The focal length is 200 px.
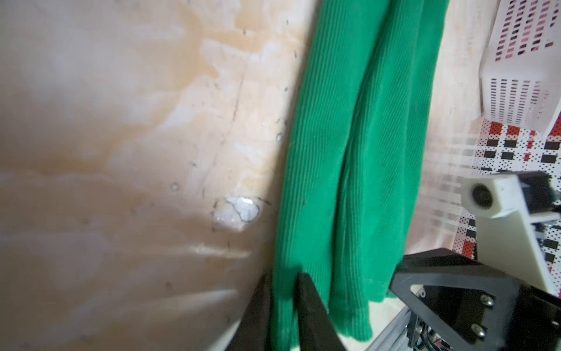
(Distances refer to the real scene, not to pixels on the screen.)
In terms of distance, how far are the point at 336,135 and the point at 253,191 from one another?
47 mm

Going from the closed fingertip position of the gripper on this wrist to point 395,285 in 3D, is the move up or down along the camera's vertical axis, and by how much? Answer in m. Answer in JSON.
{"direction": "down", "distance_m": 0.032}

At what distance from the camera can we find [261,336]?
0.198ft

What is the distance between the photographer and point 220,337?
0.280 ft

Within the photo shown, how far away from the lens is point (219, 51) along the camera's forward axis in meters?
0.07

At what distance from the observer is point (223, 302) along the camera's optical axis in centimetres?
8.3

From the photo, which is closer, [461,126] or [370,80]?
[370,80]

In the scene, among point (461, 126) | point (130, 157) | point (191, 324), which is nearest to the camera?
point (130, 157)

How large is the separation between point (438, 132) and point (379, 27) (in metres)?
0.21

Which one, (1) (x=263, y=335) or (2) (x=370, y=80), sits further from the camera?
(2) (x=370, y=80)

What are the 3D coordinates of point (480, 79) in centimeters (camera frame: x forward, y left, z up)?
(38.5, -38.4, 17.2)

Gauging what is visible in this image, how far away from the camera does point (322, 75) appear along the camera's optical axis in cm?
8.7

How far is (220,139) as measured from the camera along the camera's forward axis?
7.1cm

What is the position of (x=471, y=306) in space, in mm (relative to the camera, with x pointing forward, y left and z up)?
(150, -142, -94)

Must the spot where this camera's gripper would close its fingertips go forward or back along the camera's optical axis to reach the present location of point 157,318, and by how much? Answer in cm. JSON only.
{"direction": "back", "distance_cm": 2.7}

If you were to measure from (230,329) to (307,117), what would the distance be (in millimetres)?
95

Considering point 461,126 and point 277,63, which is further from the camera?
point 461,126

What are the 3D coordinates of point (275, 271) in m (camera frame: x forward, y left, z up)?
(0.087, 0.004, -0.041)

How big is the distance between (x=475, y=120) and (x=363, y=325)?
0.54 meters

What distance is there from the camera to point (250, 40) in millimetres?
72

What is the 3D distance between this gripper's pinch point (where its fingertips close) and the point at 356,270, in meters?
0.04

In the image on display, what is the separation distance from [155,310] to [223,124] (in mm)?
63

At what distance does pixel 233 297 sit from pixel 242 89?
81mm

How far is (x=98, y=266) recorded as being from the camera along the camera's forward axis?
0.05 metres

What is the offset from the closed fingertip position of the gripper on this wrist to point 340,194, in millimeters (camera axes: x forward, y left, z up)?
(15, -32, 40)

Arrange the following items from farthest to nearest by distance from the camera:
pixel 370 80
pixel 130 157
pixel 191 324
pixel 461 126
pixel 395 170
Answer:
pixel 461 126 → pixel 395 170 → pixel 370 80 → pixel 191 324 → pixel 130 157

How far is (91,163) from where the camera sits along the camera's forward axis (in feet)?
0.17
